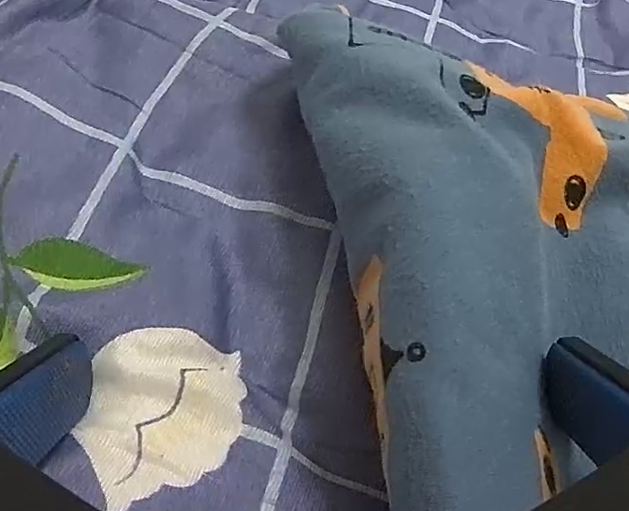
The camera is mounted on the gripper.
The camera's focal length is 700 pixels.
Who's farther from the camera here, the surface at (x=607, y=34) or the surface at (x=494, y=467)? The surface at (x=607, y=34), by depth.
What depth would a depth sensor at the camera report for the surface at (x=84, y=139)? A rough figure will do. Looks like 19 centimeters.
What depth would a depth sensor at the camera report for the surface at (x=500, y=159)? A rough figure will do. The surface at (x=500, y=159) sits about 15 centimeters away.
